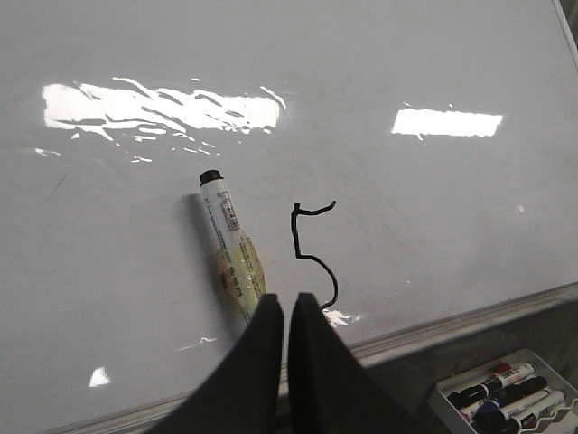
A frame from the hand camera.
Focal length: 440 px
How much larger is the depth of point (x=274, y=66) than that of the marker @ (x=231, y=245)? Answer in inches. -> Around 3.0 in
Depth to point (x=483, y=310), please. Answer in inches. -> Around 16.1 in
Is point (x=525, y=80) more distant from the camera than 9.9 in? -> Yep
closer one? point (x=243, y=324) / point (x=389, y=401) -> Point (x=389, y=401)
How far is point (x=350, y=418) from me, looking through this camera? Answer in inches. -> Around 2.6 in
